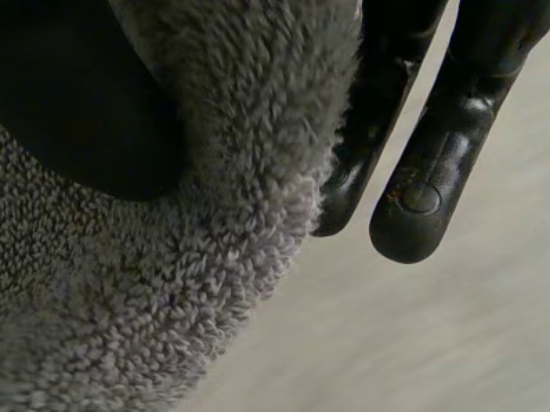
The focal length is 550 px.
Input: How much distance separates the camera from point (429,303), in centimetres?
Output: around 59.7 cm
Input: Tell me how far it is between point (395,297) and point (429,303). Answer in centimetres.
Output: around 3.7 cm
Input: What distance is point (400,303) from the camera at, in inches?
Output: around 23.3 in
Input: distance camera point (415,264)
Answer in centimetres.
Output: around 59.7 cm
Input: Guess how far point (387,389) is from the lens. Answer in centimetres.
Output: around 58.6 cm
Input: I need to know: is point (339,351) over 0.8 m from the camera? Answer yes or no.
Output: no
